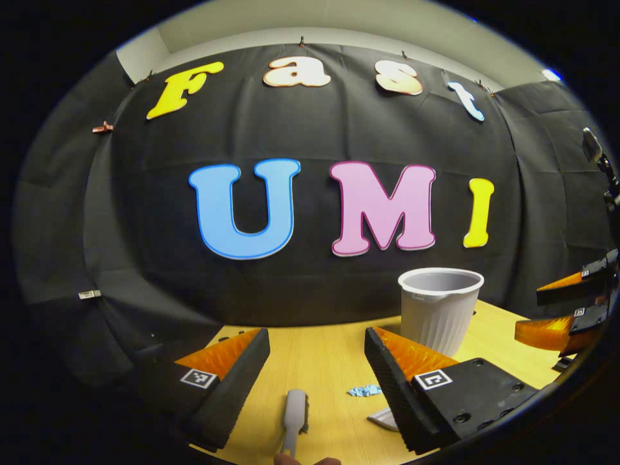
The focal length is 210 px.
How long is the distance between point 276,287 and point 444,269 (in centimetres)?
48.4

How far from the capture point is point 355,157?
52.6 centimetres

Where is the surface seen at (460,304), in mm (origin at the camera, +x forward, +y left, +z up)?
(313, -303, -165)

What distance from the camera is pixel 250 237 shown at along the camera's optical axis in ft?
1.74

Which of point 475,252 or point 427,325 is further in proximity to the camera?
point 475,252

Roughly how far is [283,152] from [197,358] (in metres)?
0.54

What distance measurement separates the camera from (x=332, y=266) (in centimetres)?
56.8

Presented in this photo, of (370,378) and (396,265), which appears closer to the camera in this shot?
(370,378)

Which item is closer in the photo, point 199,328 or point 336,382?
point 336,382

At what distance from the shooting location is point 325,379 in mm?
371

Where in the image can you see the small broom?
(294, 413)

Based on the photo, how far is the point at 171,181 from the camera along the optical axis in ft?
1.64

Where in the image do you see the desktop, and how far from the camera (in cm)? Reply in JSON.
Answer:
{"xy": [325, 352], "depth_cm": 49.0}

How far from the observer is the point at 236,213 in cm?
52.7

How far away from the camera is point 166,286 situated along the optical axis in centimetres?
54.1

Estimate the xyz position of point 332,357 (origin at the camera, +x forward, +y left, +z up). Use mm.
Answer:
(462, -57, -384)

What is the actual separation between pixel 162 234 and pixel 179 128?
1.268 ft

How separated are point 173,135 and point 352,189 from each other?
23.56 inches

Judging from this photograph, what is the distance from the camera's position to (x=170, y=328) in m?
0.54
